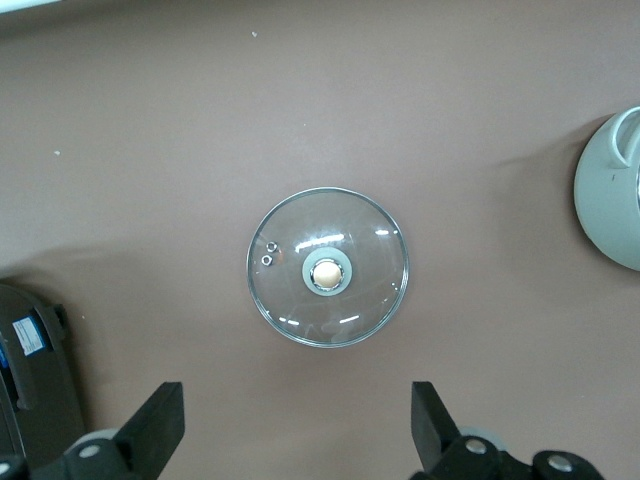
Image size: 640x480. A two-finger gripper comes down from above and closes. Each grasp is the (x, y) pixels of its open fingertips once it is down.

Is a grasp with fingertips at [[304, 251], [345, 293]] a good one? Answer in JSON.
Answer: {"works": true}

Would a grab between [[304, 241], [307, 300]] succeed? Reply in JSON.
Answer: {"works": false, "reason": "slips"}

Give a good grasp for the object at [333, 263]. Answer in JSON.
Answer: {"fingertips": [[296, 275], [357, 266]]}

